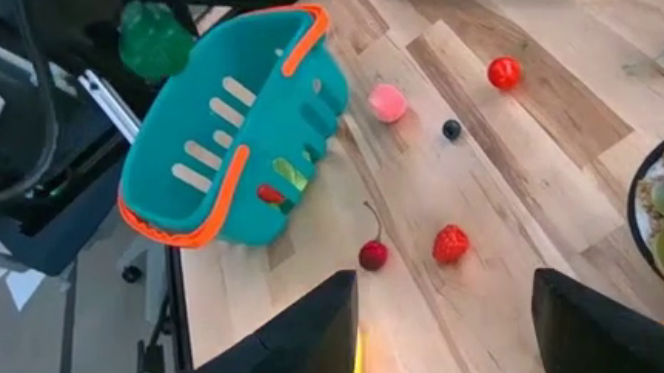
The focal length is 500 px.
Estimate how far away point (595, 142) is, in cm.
34.3
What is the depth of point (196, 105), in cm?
50.4
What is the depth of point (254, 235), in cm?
42.8
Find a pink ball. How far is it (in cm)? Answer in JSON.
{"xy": [387, 102], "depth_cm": 43.7}
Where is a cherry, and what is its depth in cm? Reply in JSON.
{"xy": [373, 253], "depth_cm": 38.0}
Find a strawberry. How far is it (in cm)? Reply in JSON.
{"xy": [450, 244], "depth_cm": 34.5}
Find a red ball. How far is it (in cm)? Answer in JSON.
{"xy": [504, 73], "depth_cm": 38.9}
